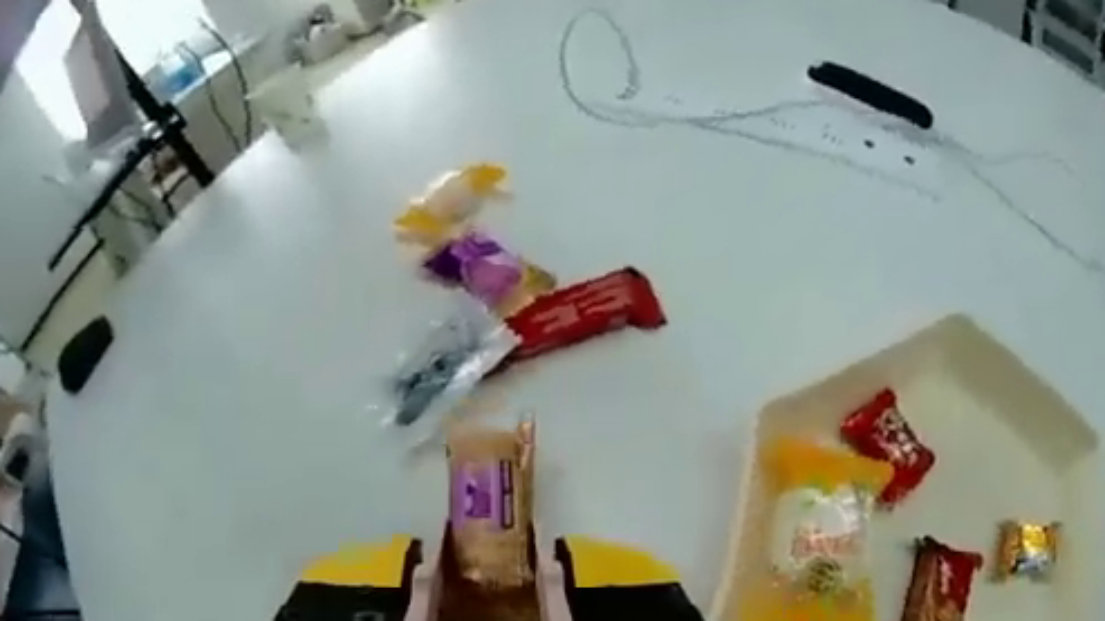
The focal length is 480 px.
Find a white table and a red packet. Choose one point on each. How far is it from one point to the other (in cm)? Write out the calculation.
White table: pixel (214, 413), depth ≈ 28.0 cm
Red packet: pixel (583, 308), depth ≈ 22.2 cm
Difference in the image plane ≈ 24.2 cm
Depth difference = 28.0 − 22.2 = 5.8 cm
Distance = √(difference in the image plane² + depth difference²) = √(24.2² + 5.8²) = 24.9 cm
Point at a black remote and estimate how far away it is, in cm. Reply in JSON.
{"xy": [868, 93], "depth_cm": 25.6}
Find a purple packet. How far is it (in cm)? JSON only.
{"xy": [483, 267], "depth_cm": 24.6}
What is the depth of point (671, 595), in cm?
7.3
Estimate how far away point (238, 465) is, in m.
0.247
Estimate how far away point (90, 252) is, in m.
2.814
